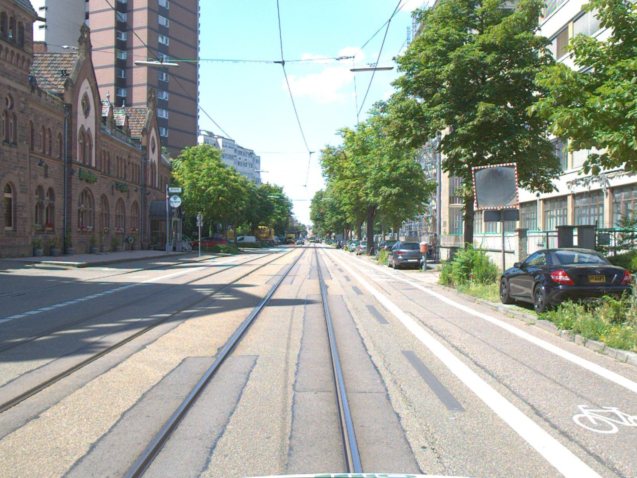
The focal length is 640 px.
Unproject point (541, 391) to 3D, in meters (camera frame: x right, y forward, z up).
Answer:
(2.31, 6.64, -1.51)

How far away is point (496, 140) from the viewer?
19923 mm

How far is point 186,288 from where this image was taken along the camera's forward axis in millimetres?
18641

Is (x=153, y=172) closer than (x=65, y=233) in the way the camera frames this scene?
No

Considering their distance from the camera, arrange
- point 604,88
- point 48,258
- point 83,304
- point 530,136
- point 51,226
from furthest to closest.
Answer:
1. point 51,226
2. point 48,258
3. point 530,136
4. point 83,304
5. point 604,88

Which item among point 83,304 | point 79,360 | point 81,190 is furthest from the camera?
point 81,190

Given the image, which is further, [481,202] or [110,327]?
[481,202]

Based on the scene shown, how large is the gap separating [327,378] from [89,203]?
38.5 metres

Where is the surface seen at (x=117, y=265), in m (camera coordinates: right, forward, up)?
(-10.08, 32.40, -1.24)

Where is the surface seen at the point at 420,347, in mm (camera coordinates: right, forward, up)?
(1457, 9165, -1483)

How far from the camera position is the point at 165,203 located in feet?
186

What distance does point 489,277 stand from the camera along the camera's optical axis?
1876 cm

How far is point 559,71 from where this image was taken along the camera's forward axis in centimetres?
973

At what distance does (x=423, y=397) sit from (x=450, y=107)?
51.4 ft

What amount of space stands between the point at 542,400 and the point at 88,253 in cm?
3555

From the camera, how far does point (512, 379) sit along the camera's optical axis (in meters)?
7.21

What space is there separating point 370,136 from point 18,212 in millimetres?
25770

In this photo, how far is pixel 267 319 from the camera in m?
12.1

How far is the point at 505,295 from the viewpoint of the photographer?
50.2ft

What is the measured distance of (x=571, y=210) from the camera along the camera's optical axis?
45.4 metres

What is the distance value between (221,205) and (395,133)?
52592 mm

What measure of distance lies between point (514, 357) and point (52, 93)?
35069 millimetres

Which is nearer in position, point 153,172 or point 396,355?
point 396,355
